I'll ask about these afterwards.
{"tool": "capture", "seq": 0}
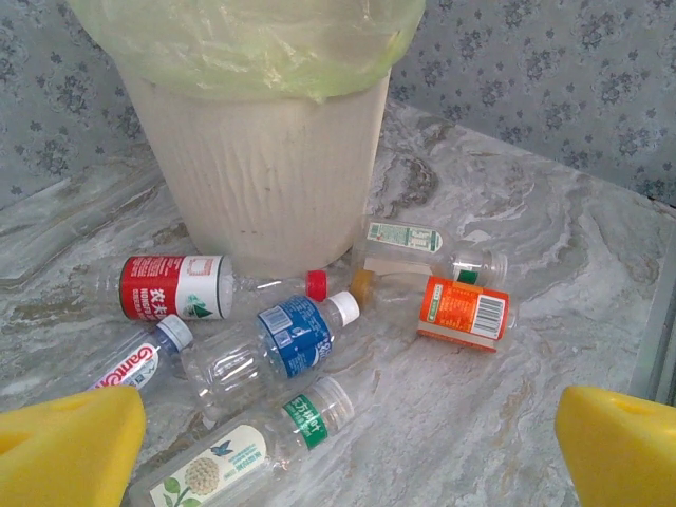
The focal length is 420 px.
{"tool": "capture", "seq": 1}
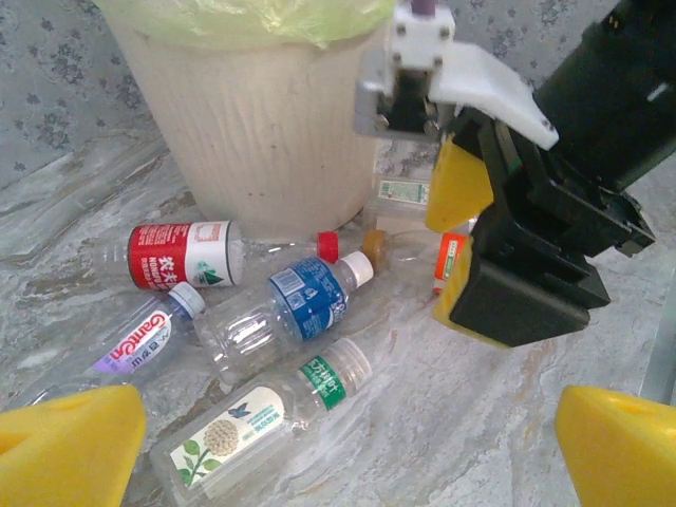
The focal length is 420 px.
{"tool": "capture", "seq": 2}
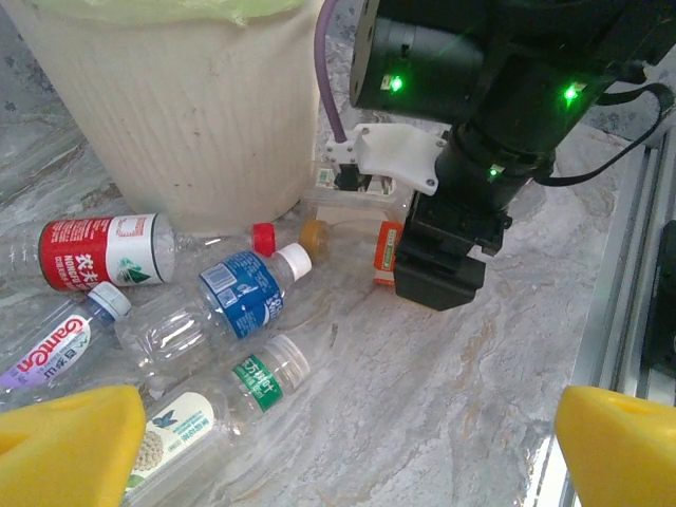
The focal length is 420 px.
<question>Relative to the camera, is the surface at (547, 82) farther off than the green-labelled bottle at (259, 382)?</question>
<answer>No</answer>
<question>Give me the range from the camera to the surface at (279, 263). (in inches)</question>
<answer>14.0 inches</answer>
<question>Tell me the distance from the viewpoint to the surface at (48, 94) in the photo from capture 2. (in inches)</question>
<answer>21.5 inches</answer>
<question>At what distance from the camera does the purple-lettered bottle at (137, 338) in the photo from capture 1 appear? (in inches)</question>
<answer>12.9 inches</answer>
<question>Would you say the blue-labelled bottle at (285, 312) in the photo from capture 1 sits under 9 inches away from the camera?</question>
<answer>No</answer>
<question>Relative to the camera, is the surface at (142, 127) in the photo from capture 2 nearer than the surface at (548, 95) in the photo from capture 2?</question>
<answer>No</answer>
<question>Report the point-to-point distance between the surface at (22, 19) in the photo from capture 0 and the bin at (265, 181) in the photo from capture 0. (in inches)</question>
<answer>14.4 inches</answer>
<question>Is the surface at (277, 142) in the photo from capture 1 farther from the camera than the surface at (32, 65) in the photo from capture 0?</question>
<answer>No</answer>
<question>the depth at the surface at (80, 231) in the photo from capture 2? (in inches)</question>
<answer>13.5 inches</answer>
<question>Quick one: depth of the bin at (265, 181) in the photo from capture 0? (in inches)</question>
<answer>13.6 inches</answer>
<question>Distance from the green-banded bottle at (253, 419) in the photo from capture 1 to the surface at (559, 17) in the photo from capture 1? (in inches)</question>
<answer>26.8 inches</answer>
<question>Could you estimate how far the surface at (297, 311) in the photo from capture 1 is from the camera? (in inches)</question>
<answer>13.3 inches</answer>
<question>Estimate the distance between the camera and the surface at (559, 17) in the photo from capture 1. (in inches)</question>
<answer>23.8 inches</answer>
